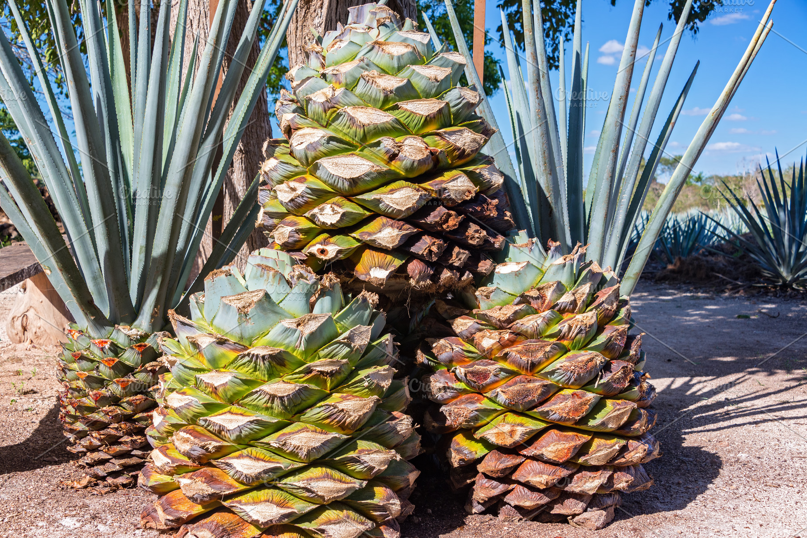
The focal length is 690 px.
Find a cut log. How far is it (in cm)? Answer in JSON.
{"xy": [38, 313], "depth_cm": 260.1}
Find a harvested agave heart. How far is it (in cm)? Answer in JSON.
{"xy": [545, 391], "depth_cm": 124.2}
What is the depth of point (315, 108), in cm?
125.6
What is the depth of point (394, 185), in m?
1.233
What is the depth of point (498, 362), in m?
1.269
